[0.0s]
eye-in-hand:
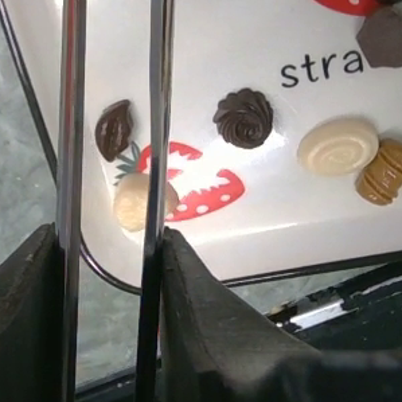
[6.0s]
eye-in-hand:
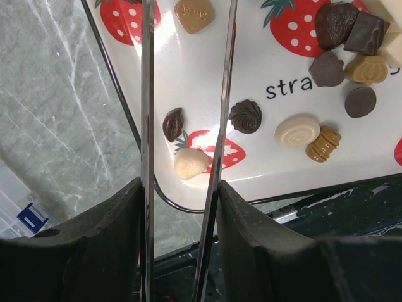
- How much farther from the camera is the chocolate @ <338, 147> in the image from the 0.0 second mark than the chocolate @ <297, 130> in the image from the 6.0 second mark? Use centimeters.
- 4.2 centimetres
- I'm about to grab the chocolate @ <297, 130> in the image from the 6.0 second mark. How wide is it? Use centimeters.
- 3.9 centimetres
